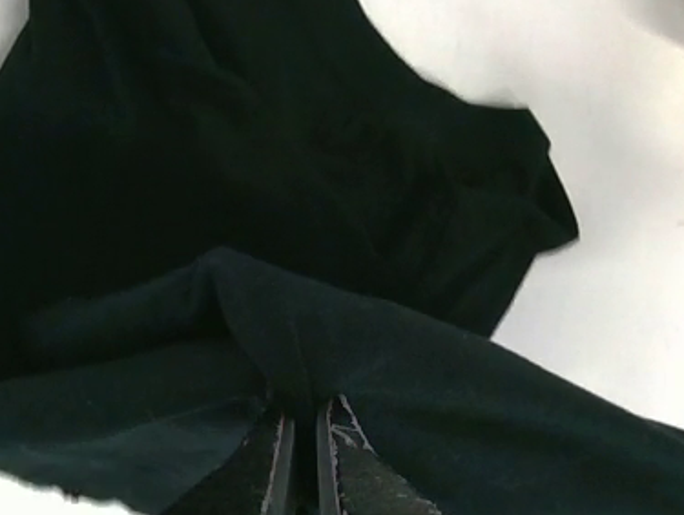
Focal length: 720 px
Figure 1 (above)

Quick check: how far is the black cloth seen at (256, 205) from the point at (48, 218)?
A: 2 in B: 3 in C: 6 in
B

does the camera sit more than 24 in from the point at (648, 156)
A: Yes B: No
B

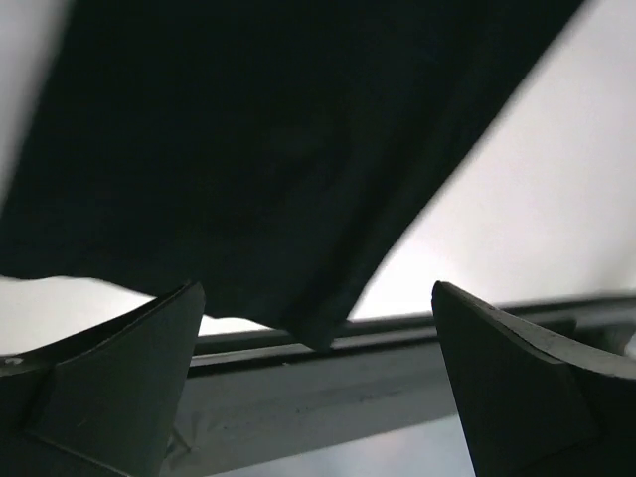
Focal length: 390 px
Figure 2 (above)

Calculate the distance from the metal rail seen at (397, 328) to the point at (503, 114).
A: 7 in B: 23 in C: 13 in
A

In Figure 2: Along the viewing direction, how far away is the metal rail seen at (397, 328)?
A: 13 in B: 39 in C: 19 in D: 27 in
A

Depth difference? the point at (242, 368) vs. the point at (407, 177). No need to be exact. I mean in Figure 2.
2 in

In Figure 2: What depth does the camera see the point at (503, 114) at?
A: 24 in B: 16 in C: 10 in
C

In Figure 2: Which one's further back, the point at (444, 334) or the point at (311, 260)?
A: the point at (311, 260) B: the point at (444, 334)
A

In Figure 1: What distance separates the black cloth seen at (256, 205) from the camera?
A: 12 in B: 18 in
A

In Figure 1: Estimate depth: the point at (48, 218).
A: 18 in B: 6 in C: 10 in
C

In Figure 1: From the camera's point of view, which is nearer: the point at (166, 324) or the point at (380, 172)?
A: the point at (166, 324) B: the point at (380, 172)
A

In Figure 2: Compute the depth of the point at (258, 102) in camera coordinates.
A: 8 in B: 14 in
A

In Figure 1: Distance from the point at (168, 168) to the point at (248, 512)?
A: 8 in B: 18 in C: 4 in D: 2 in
A

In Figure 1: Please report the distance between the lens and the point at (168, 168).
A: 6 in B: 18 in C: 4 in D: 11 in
D

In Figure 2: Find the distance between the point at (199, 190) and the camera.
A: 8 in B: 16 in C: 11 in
A

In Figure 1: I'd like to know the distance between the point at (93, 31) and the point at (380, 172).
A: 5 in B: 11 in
A

